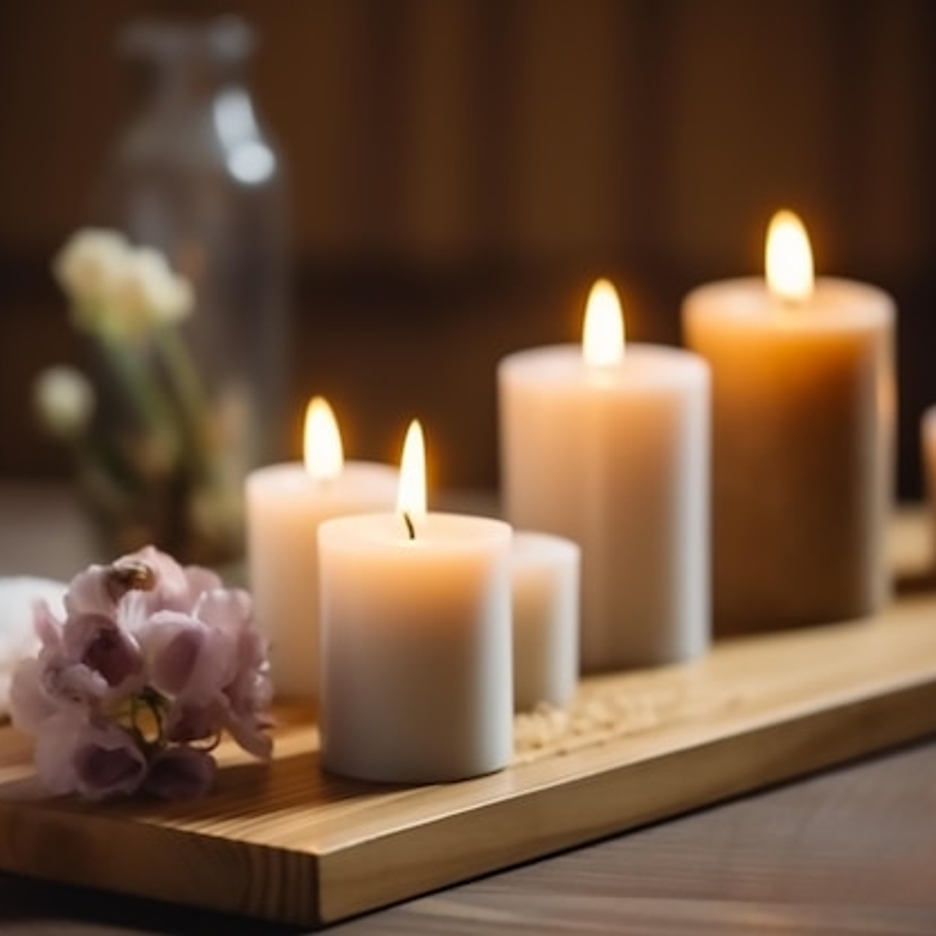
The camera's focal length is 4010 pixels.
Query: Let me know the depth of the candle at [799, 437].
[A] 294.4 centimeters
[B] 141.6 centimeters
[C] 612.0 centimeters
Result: [B] 141.6 centimeters
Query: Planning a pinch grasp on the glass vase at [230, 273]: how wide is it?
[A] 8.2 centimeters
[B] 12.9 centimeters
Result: [A] 8.2 centimeters
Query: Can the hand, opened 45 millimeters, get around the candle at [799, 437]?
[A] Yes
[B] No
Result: [B] No
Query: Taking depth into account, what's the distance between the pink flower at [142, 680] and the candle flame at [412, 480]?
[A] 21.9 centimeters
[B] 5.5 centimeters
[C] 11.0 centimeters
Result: [C] 11.0 centimeters
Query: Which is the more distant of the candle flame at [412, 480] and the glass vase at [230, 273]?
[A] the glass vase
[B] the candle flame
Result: [A] the glass vase
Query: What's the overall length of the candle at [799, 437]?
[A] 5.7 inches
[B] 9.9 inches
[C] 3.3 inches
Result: [A] 5.7 inches
